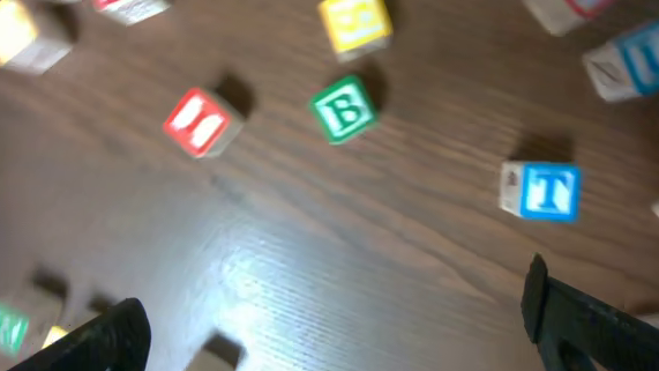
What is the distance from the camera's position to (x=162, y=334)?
0.882 feet

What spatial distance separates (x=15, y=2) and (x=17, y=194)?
0.131 metres

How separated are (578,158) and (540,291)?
184 mm

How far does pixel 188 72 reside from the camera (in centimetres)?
24.6

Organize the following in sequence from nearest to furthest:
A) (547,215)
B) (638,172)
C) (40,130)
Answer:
1. (547,215)
2. (638,172)
3. (40,130)

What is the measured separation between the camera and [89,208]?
0.263 meters

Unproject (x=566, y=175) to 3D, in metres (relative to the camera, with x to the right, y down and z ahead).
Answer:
(0.128, -0.006, 0.202)

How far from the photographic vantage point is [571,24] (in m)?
0.205

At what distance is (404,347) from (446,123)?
0.495 feet

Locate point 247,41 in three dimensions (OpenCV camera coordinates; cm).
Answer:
(-5.3, -9.3, 24.0)

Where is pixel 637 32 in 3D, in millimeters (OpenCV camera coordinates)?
(160, -79, 193)

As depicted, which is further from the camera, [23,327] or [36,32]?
[23,327]

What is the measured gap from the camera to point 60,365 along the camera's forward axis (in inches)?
2.48

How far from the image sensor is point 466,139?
0.233 metres

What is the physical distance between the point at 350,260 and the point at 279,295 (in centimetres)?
5.5

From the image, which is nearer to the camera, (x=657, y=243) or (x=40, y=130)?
(x=657, y=243)

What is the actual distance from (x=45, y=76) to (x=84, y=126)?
4.4cm

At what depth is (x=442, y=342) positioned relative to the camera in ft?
0.823

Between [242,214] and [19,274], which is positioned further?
[19,274]

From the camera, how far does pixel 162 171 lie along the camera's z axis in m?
0.255

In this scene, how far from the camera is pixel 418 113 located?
0.767 ft

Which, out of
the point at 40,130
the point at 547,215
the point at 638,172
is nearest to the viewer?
the point at 547,215
